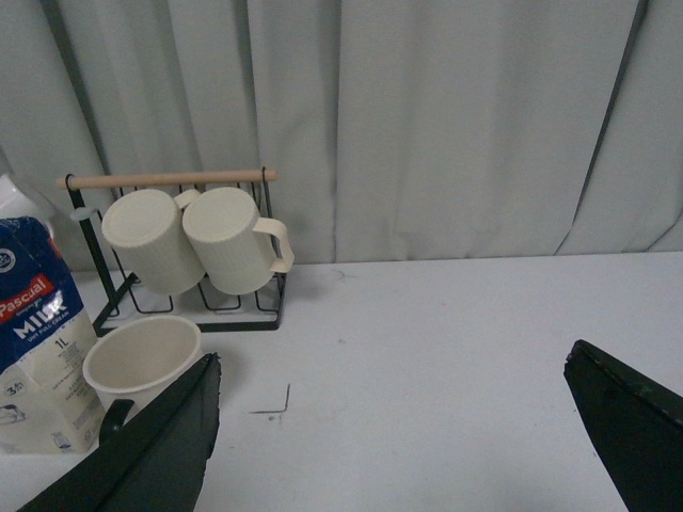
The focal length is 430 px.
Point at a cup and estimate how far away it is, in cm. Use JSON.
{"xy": [143, 223], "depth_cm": 41.5}
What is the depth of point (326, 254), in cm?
62.6
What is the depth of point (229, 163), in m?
0.531
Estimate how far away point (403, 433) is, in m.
0.385
